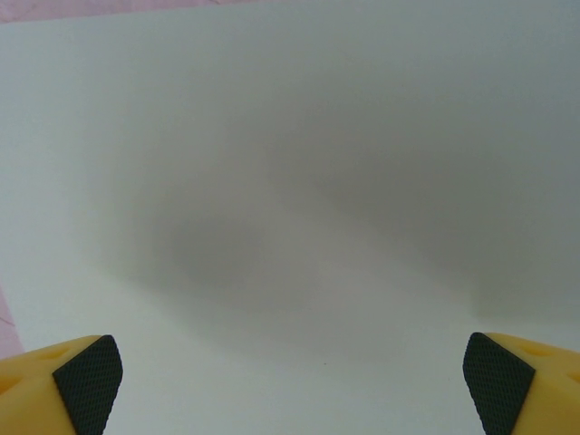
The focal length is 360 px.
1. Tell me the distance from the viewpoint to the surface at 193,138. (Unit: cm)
The surface at 193,138 sits about 9.5 cm away.
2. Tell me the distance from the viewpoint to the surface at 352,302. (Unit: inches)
The surface at 352,302 sits about 4.2 in away.
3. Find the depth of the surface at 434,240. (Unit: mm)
99 mm, roughly.
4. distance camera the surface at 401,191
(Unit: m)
That's 0.095 m.
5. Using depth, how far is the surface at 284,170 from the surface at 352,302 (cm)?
About 4.5 cm, straight-line.
